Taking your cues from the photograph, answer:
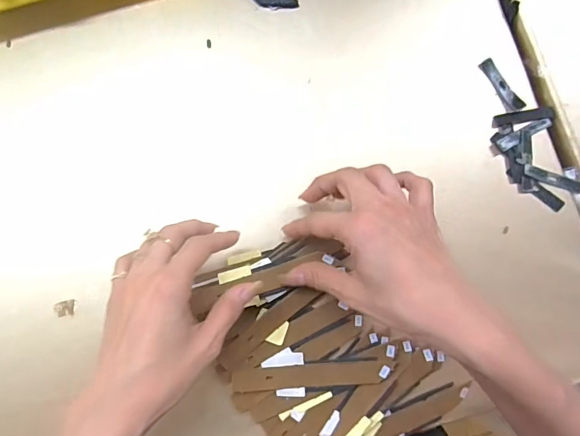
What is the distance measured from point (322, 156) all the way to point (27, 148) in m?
0.251

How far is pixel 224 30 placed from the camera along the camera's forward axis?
1.214 feet

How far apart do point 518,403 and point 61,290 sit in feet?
1.082

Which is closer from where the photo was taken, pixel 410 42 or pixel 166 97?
pixel 166 97

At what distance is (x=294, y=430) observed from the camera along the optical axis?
0.330 meters

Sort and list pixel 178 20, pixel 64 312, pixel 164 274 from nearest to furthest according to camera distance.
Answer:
pixel 164 274, pixel 64 312, pixel 178 20

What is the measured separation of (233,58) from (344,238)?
19.7cm

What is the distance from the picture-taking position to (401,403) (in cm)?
34.7

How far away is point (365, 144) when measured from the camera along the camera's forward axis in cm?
37.6

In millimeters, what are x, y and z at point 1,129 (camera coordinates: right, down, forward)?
(-242, -75, 331)

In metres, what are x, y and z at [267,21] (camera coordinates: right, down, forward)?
(-0.021, -0.173, 0.376)

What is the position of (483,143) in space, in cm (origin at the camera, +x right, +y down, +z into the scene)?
(16.4, -6.4, 38.9)

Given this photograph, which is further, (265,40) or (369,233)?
(265,40)

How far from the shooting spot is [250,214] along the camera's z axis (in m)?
0.363

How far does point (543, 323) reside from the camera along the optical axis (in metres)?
0.374

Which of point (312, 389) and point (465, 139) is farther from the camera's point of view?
point (465, 139)

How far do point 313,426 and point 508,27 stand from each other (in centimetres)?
37.7

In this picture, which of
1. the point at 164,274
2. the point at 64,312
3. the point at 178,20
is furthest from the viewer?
the point at 178,20

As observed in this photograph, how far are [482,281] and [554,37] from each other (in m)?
0.226

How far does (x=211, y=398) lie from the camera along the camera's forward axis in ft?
1.116

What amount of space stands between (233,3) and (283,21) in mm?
47

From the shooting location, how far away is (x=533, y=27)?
404 mm

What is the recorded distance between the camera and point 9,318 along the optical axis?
324 mm
